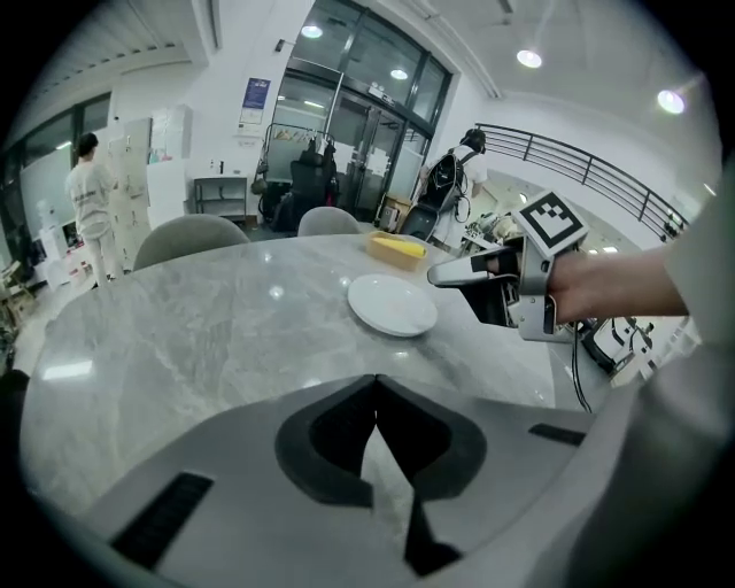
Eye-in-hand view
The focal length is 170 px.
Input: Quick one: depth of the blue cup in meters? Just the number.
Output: Not in the image
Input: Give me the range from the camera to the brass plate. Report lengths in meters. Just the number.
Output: No brass plate in this image
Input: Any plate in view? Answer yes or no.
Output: Yes
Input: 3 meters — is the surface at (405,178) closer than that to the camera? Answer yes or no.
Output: No
